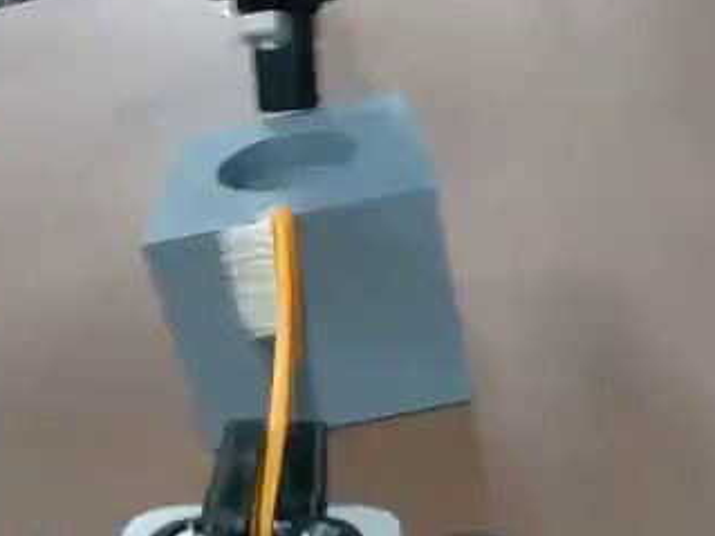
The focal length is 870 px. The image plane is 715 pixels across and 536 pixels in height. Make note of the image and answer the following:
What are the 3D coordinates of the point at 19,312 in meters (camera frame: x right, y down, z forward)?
(-0.161, 0.021, 0.413)

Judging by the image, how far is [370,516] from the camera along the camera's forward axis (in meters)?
0.13

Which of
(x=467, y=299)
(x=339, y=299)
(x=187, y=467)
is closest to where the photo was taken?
(x=339, y=299)

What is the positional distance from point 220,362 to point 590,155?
246 millimetres

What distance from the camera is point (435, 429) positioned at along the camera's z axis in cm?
28.7

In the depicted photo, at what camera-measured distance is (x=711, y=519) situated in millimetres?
237

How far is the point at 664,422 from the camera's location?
27.0cm

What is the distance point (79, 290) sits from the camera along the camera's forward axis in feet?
1.38

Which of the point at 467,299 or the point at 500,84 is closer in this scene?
the point at 467,299

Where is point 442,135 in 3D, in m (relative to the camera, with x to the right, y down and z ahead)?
(0.050, -0.078, 0.505)

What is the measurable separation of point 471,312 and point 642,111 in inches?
8.09

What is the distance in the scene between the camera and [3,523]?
11.33 inches

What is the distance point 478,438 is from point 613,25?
43.6 cm

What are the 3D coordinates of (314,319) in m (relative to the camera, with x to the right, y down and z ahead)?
(-0.013, 0.015, 0.271)

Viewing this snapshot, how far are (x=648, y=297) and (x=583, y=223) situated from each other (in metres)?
0.07

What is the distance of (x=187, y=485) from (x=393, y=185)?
0.12 m

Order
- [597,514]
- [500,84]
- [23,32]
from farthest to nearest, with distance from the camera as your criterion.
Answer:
[23,32] → [500,84] → [597,514]

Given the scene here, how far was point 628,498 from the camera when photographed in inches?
9.78

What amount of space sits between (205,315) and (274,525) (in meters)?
0.15

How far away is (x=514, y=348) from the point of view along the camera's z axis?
31.5 cm

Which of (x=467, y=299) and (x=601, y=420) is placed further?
(x=467, y=299)

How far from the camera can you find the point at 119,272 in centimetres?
43.0

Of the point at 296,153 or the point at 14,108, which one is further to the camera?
the point at 14,108
